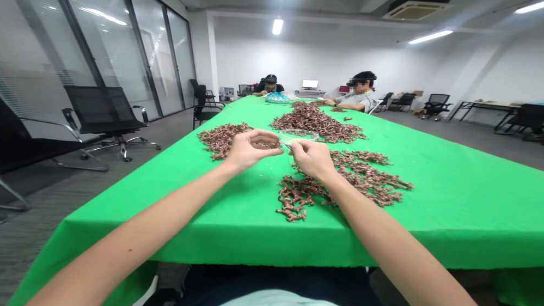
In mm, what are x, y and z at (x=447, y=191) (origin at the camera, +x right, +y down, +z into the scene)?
(401, 117, 411)

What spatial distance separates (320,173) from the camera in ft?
1.07

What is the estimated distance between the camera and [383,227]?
25.7 centimetres

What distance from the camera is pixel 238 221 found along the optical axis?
0.30 m

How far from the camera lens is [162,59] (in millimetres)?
5314

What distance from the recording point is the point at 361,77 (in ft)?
6.08

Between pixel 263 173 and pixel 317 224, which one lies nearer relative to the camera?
pixel 317 224

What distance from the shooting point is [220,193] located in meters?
0.35

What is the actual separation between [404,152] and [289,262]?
626 millimetres

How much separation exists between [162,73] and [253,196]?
23.994 ft

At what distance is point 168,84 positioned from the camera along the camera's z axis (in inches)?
218.43

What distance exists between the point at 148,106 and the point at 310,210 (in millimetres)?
4479

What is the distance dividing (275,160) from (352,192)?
26.7 cm

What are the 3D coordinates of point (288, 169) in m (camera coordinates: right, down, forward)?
(0.044, 0.061, 0.471)

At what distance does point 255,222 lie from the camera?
29.7 cm

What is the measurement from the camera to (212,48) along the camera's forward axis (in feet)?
13.64

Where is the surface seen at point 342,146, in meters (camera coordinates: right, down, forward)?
(0.275, -0.035, 0.682)

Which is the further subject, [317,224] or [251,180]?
[251,180]

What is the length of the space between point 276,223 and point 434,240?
280 mm

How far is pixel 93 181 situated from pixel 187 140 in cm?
151.1
